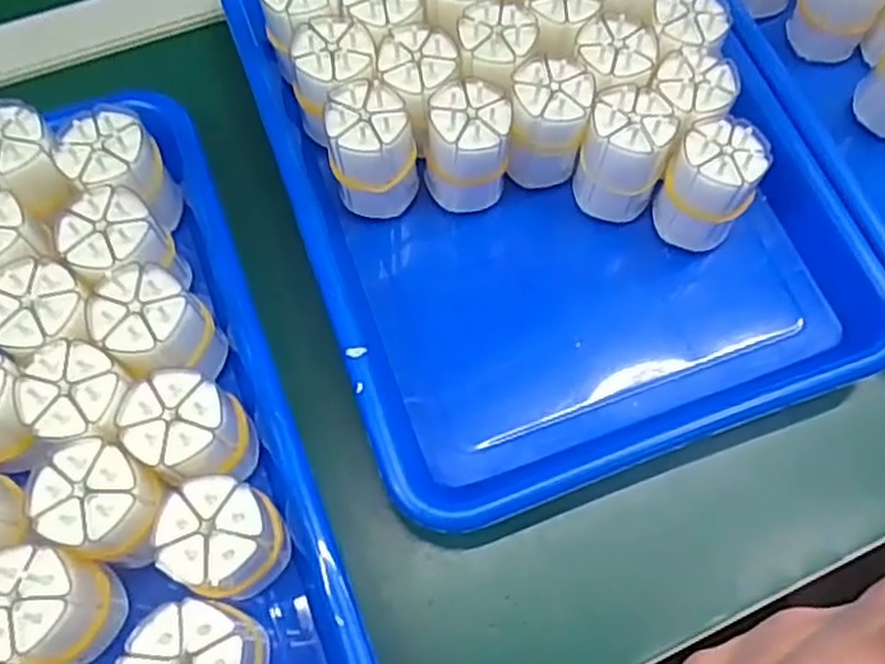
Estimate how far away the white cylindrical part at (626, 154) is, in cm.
37.6
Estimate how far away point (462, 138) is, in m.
0.356
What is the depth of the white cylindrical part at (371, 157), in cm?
37.4
